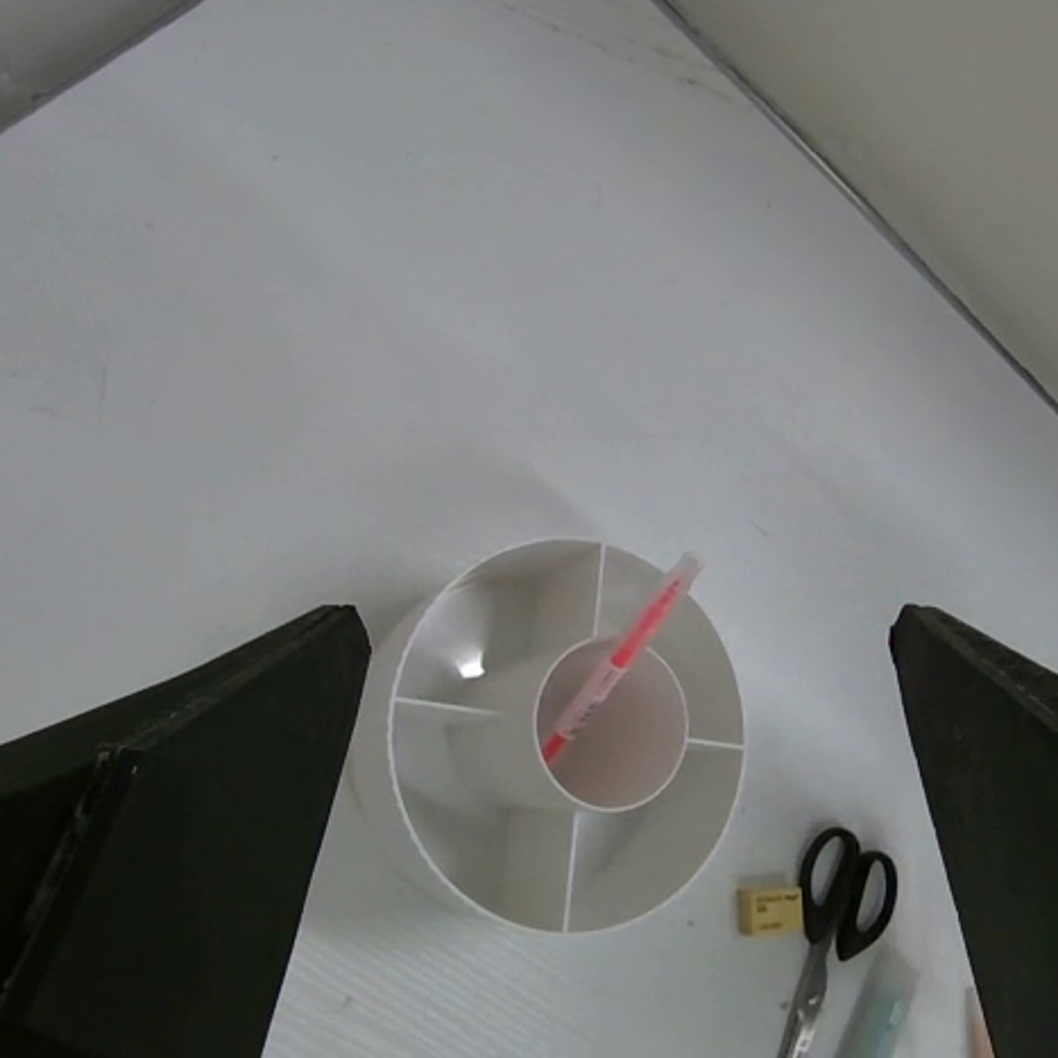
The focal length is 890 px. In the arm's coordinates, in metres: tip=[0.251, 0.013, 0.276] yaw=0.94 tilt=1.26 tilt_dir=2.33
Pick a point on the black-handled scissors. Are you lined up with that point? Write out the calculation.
Black-handled scissors: at (830, 911)
Where the gripper would land, going straight down: (384, 723)
Offset right in the image ≈ 0.263 m
Offset up in the image ≈ -0.078 m
Image right, in the arm's axes = (cos(yaw), sin(yaw)) = (cos(0.94), sin(0.94)) = (0.590, 0.808)
Image up, in the arm's axes = (-sin(yaw), cos(yaw)) = (-0.808, 0.590)
Move = offset right * image right + offset up * image up = 0.263 * (0.590, 0.808) + (-0.078) * (-0.808, 0.590) = (0.218, 0.166) m
Goal = tip + move = (0.251, 0.013) + (0.218, 0.166) = (0.469, 0.179) m
Distance to move = sqrt(0.218^2 + 0.166^2) = 0.274 m
Lined up (within 0.02 m)? 0.274 >= 0.02, so no
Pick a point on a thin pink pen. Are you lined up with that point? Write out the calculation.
Thin pink pen: at (599, 685)
Where the gripper would land, going straight down: (384, 723)
Offset right in the image ≈ 0.073 m
Offset up in the image ≈ 0.016 m
Image right, in the arm's axes = (cos(yaw), sin(yaw)) = (cos(0.94), sin(0.94)) = (0.590, 0.808)
Image up, in the arm's axes = (-sin(yaw), cos(yaw)) = (-0.808, 0.590)
Move = offset right * image right + offset up * image up = 0.073 * (0.590, 0.808) + 0.016 * (-0.808, 0.590) = (0.030, 0.068) m
Goal = tip + move = (0.251, 0.013) + (0.030, 0.068) = (0.281, 0.081) m
Distance to move = sqrt(0.030^2 + 0.068^2) = 0.074 m
Lined up (within 0.02 m)? 0.074 >= 0.02, so no
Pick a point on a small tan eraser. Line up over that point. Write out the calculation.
Small tan eraser: at (771, 911)
Where the gripper would land, going straight down: (384, 723)
Offset right in the image ≈ 0.220 m
Offset up in the image ≈ -0.076 m
Image right, in the arm's axes = (cos(yaw), sin(yaw)) = (cos(0.94), sin(0.94)) = (0.590, 0.808)
Image up, in the arm's axes = (-sin(yaw), cos(yaw)) = (-0.808, 0.590)
Move = offset right * image right + offset up * image up = 0.220 * (0.590, 0.808) + (-0.076) * (-0.808, 0.590) = (0.191, 0.133) m
Goal = tip + move = (0.251, 0.013) + (0.191, 0.133) = (0.442, 0.146) m
Distance to move = sqrt(0.191^2 + 0.133^2) = 0.233 m
Lined up already (within 0.02 m)? 0.233 >= 0.02, so no
